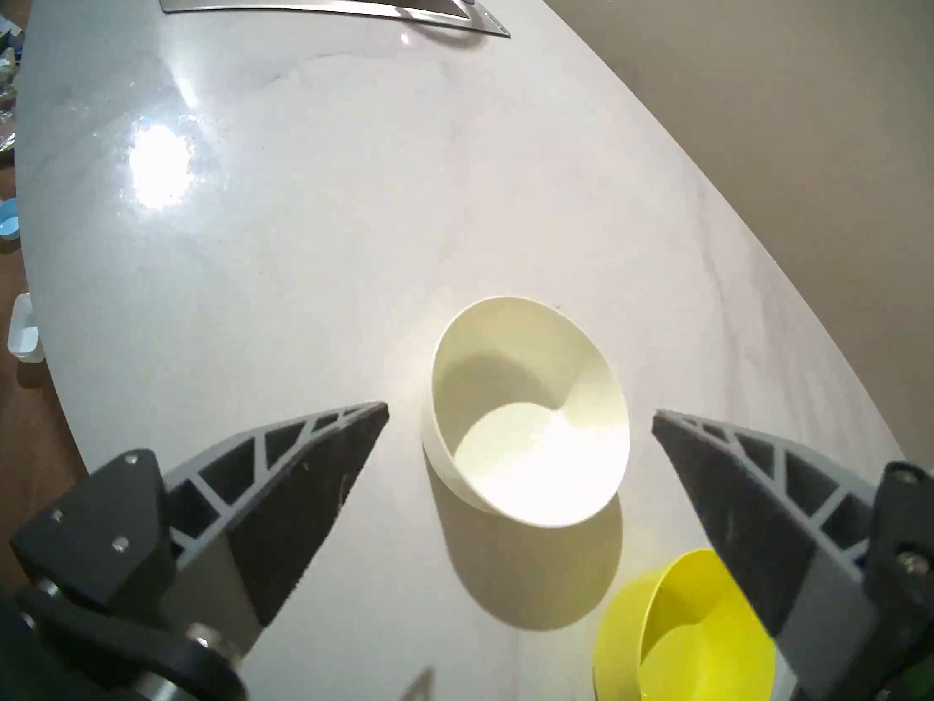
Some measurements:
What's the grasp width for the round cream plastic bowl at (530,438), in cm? About 11.0 centimetres.
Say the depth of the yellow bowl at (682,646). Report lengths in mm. About 212 millimetres.
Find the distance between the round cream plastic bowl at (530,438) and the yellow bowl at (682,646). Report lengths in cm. Best guess: 16.0 centimetres.
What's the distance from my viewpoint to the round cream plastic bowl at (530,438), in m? Looks like 0.241 metres.
